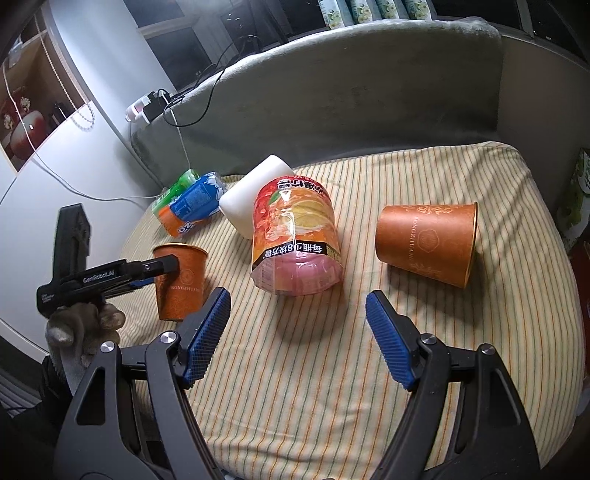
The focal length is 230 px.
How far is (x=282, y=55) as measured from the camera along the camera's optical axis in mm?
276

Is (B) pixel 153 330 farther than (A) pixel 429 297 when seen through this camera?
Yes

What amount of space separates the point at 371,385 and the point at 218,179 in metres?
0.349

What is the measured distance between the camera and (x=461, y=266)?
12.8 centimetres

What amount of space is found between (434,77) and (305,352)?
1.315ft

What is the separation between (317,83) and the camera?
304 millimetres

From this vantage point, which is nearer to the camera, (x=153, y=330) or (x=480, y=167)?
(x=480, y=167)

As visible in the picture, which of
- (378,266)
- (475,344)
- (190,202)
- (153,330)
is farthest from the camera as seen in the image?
(190,202)

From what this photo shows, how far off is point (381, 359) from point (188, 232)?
1.207 ft

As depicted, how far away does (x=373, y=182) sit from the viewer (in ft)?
0.938

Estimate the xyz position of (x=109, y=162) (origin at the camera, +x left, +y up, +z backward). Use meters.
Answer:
(0.538, 0.204, -0.465)

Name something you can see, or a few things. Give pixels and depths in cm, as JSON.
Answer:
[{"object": "power strip", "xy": [148, 107], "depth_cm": 39.8}, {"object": "grey backrest", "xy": [350, 96], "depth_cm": 30.9}, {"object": "red label bottle", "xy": [295, 236], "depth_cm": 17.4}, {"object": "striped cushion", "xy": [369, 369], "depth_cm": 15.5}]

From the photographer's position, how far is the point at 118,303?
0.344 meters

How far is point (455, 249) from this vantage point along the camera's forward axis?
0.431 feet

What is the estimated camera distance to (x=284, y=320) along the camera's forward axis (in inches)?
8.46

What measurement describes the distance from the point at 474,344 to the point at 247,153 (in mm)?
481

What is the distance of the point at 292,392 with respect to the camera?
16.4 centimetres

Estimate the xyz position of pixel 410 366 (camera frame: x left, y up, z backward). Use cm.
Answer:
(-3.9, -4.5, -6.1)
